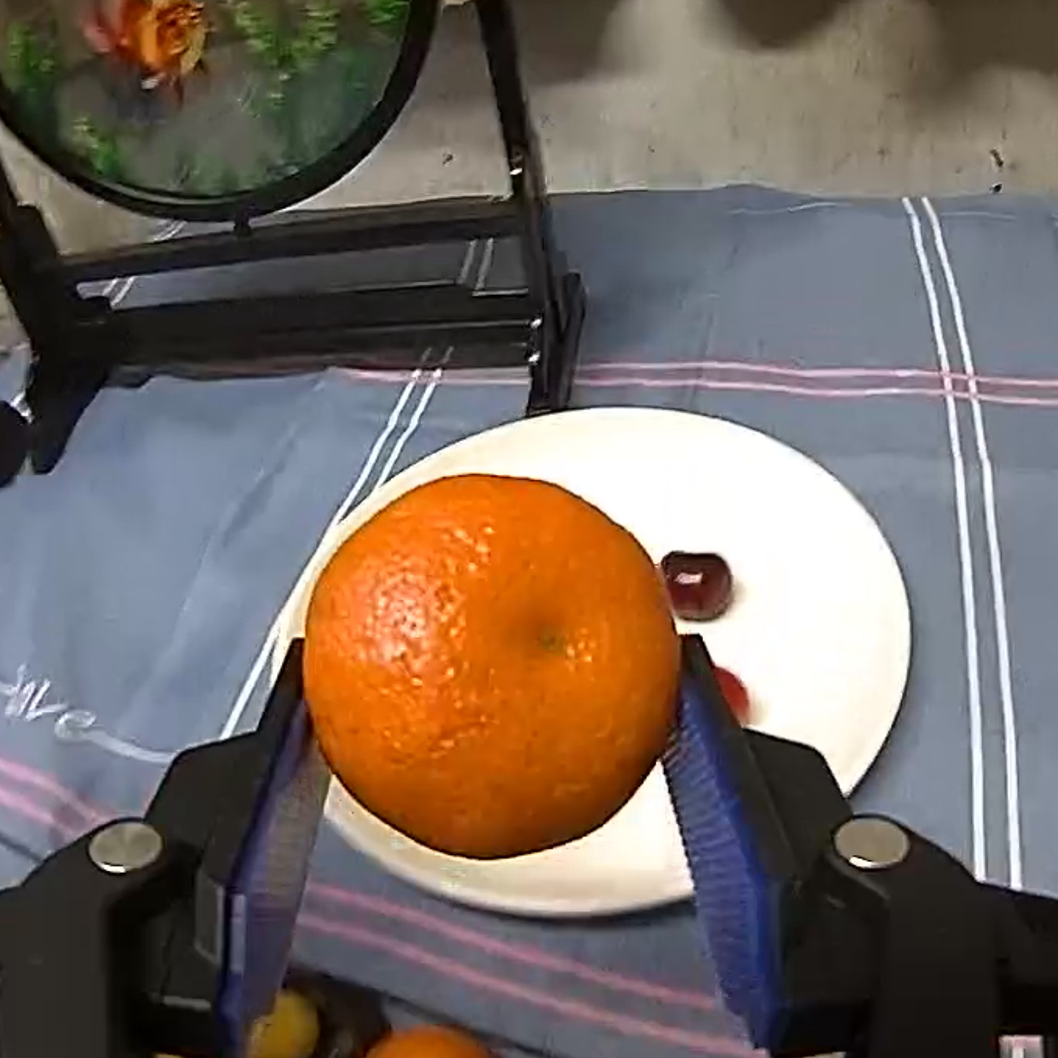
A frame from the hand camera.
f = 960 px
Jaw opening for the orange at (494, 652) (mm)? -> 41mm.
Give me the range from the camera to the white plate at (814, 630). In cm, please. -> 37.3cm.
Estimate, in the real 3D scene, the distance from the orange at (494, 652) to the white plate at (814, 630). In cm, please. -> 31.2cm.
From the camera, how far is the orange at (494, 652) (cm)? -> 9.5cm.
